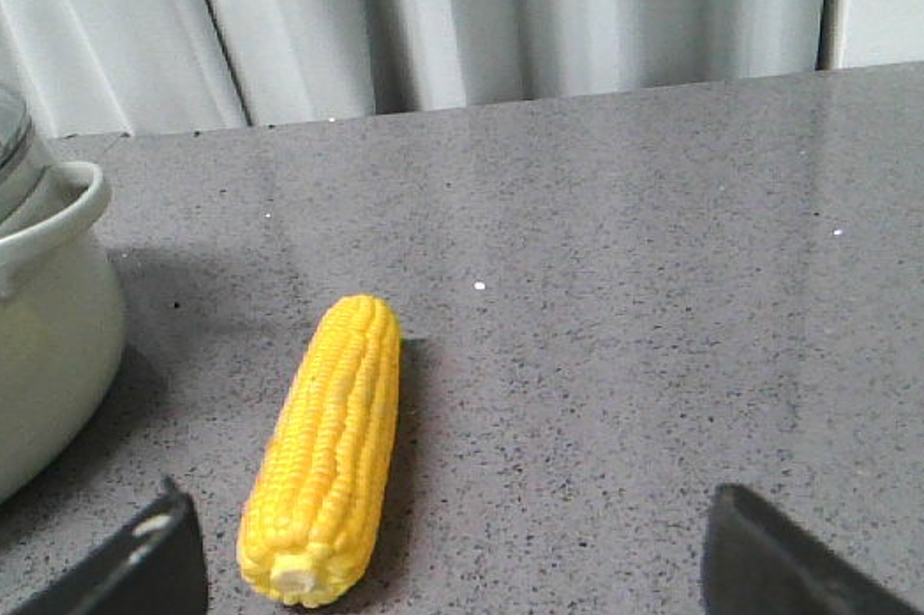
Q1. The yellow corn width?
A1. 4.6 cm

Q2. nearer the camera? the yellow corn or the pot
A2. the yellow corn

